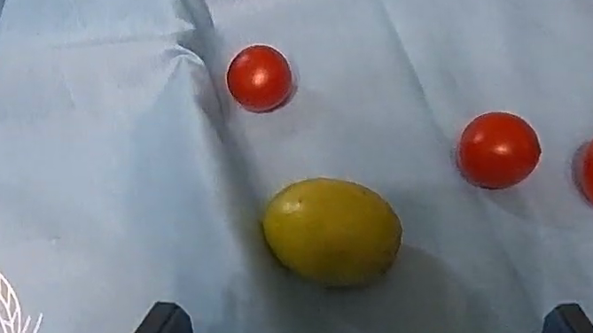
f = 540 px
To push the red tomato @ column 497, row 151 off the farther of the photo's left and right edges, which side of it do I poke, left or right?
1. right 2. left
=> 1.
If the red tomato @ column 497, row 151 and the yellow-green fruit @ column 335, row 231 were both pushed rightward across the camera's view, which of the red tomato @ column 497, row 151 or the yellow-green fruit @ column 335, row 231 would be in the lead?
1. the yellow-green fruit 2. the red tomato
=> 2.
